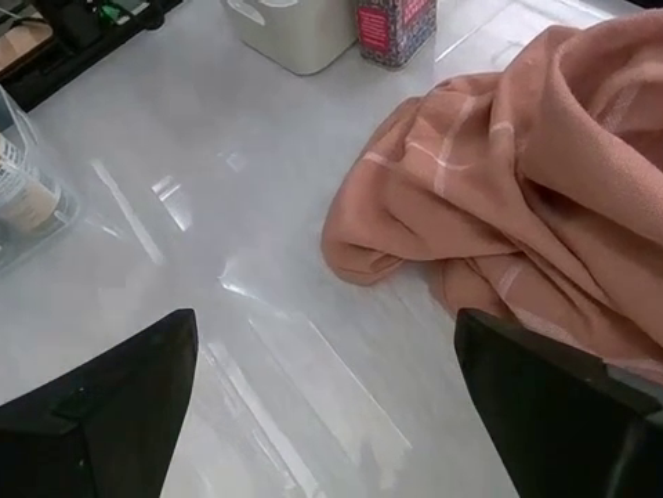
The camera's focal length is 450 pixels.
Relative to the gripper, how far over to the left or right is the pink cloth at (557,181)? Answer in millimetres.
123 mm right
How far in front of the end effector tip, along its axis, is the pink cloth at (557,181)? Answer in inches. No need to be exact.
5 in
